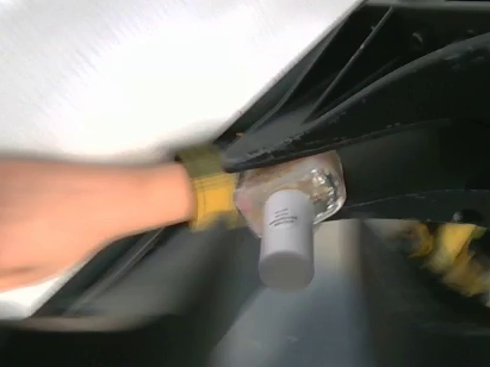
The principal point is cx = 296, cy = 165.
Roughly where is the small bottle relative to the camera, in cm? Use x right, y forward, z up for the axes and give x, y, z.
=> [-0.3, 14.5, -1.0]
